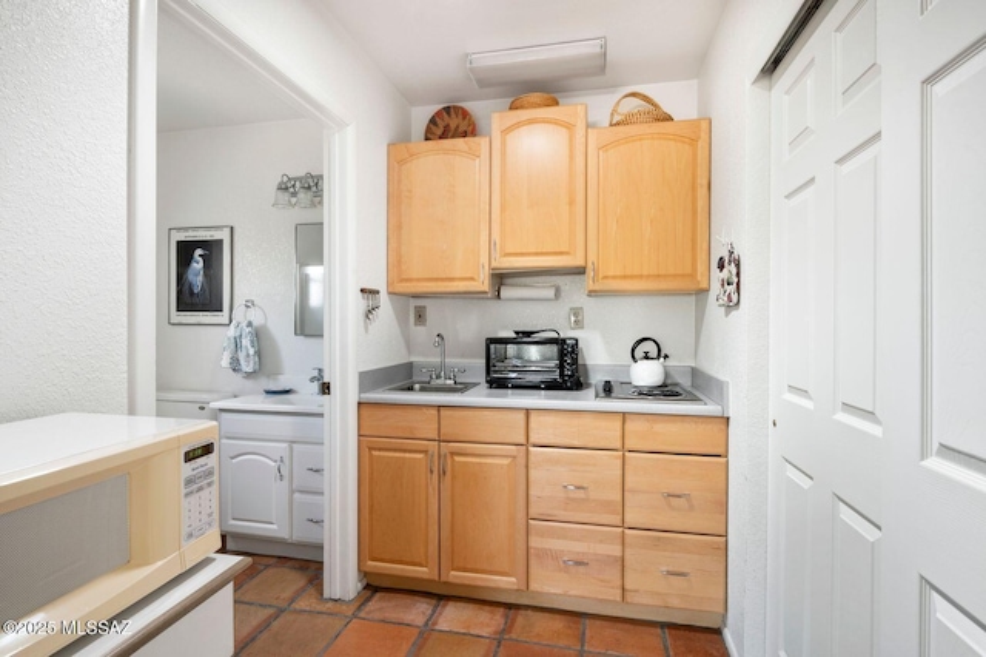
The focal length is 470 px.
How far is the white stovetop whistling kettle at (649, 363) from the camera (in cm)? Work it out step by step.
Edge pixels: (649, 336), (649, 388)
Actual span ≈ 24.6 cm
Span in pixels = 388 − 336 = 52 px
Depth = focal length × actual span / span in pixels = 470 × 24.6 / 52 = 222.3 cm
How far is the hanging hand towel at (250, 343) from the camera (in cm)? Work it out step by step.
Edge pixels: (249, 319), (249, 374)
Actual span ≈ 33.2 cm
Span in pixels = 374 − 319 = 55 px
Depth = focal length × actual span / span in pixels = 470 × 33.2 / 55 = 283.7 cm
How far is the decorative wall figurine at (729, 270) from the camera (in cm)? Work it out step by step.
Edge pixels: (729, 241), (727, 307)
Actual span ≈ 25.0 cm
Span in pixels = √((729 − 727)² + (307 − 241)²) = 66 px
Depth = focal length × actual span / span in pixels = 470 × 25.0 / 66 = 178.0 cm
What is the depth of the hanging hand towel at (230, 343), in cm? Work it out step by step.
Edge pixels: (233, 321), (233, 371)
Actual span ≈ 31.1 cm
Span in pixels = 371 − 321 = 50 px
Depth = focal length × actual span / span in pixels = 470 × 31.1 / 50 = 292.3 cm
